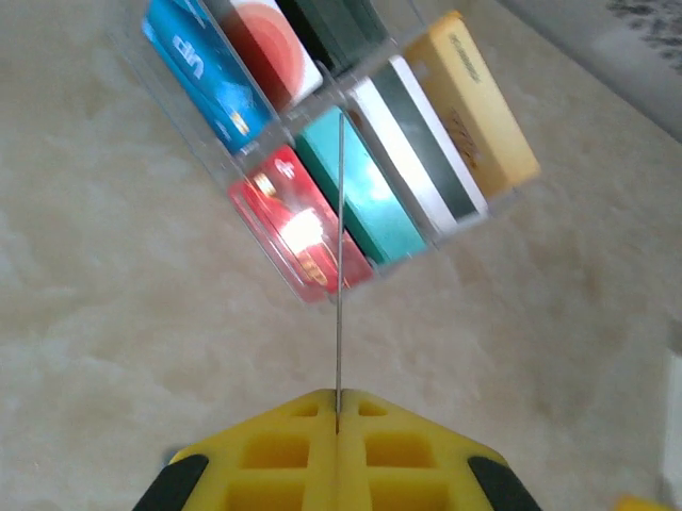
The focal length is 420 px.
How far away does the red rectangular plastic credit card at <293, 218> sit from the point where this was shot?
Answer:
Around 23.6 cm.
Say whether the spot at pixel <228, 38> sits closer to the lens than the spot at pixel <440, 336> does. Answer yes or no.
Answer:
Yes.
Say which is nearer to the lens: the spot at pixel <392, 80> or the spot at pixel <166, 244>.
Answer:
The spot at pixel <392, 80>.
